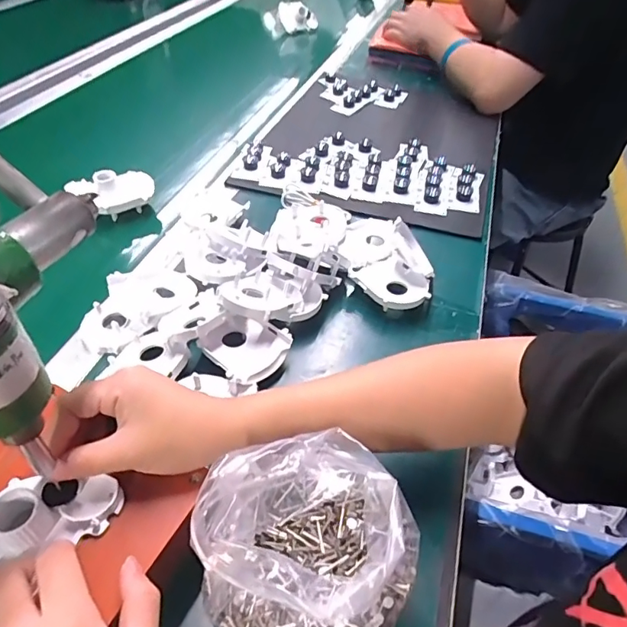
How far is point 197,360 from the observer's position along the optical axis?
18.15 inches

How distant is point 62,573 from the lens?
234 millimetres

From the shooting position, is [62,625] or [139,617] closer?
[62,625]

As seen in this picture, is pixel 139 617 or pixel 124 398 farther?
pixel 124 398

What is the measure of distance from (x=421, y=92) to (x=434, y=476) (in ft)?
2.71

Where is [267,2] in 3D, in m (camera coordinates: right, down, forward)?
(-0.135, -0.914, 1.443)

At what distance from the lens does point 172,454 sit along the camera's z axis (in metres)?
0.30

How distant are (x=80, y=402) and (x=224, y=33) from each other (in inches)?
49.16

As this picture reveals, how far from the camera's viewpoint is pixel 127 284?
50.2 cm

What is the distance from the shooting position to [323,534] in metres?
0.28

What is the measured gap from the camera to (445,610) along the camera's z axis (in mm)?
334

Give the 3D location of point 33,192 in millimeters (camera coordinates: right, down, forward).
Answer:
(-146, -63, 254)

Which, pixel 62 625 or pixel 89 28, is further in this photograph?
pixel 89 28

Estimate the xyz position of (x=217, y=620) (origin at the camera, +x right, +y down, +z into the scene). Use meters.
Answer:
(-0.048, 0.152, 0.241)

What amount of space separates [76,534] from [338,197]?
523 millimetres

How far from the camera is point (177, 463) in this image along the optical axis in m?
0.30

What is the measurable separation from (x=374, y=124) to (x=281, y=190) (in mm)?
345

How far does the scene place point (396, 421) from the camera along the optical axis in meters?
0.34

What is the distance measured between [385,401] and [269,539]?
11.6 cm

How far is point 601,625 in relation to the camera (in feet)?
0.72

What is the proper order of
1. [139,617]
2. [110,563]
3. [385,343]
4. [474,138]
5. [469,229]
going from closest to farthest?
[139,617] < [110,563] < [385,343] < [469,229] < [474,138]

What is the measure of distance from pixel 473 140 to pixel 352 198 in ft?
1.63

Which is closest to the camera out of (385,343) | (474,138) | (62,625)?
(62,625)
